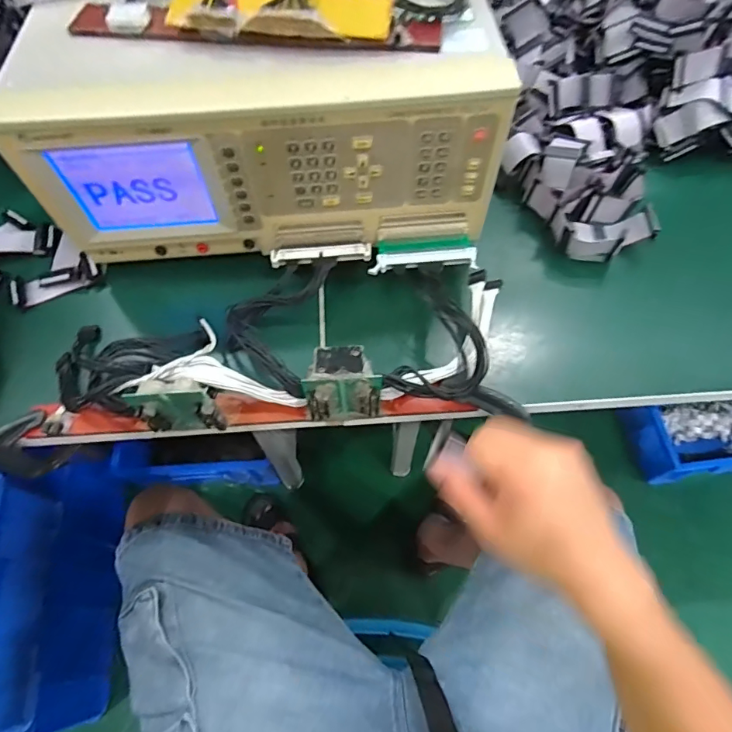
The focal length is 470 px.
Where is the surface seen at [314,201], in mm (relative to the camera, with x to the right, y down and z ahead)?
(-49, -158, 449)

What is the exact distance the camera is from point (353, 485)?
1105 millimetres

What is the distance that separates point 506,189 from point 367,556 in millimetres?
823

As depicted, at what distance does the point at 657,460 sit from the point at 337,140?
1.100m

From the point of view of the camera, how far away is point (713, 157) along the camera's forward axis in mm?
595

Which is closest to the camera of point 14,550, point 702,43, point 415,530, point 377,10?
point 377,10

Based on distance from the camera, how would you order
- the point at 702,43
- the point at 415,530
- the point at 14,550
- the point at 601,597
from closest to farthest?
the point at 601,597 → the point at 702,43 → the point at 14,550 → the point at 415,530

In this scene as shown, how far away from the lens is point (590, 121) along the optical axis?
22.49 inches

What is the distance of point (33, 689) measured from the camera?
71.0 centimetres

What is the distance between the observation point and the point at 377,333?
48.5cm

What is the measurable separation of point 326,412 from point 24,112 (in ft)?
1.074

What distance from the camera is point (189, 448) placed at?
3.788 ft

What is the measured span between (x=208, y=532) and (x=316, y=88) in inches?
20.02

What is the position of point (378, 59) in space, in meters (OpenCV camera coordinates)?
(0.010, -0.252, 0.386)

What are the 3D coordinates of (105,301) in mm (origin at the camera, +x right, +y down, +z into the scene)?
(-280, -69, 503)

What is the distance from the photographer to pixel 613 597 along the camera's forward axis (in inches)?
11.21

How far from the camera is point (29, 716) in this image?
2.298ft

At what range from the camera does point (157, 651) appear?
0.486 meters

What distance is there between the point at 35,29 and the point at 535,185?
505 mm

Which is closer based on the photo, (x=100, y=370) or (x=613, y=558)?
(x=613, y=558)

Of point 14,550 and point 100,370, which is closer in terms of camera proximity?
point 100,370

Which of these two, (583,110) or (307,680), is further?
(583,110)

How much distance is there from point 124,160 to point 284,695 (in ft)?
1.689
